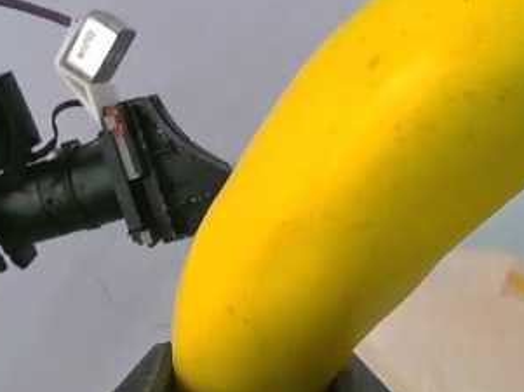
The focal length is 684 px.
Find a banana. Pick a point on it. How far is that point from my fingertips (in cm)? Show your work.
Where the fingertips would meet: pixel (256, 355), depth ≈ 14.9 cm
Banana: pixel (428, 152), depth ≈ 9.0 cm
Ahead = object depth - fingertip depth = 9.0 - 14.9 = -5.9 cm
Right of the fingertips ≈ 2.3 cm
Down from the fingertips ≈ -3.3 cm
Straight-line distance = √(ahead² + right² + down²) = √((-5.9)² + 2.3² + (-3.3)²) = 7.1 cm
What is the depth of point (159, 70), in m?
0.725
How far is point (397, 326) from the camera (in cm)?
77.2
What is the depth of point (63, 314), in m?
0.820
